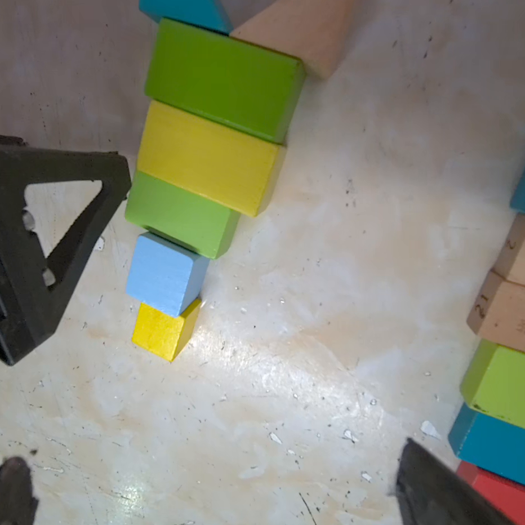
Cutting away the image from the bottom up, is the shorter green brick at column 196, row 223 gone before the wide green brick at column 234, row 82?
Answer:
Yes.
A caption banner slides in from one edge of the photo. From which edge, top or bottom, must it come to cover the shorter green brick at column 196, row 223 before the wide green brick at column 234, row 82?
Answer:
Bottom.
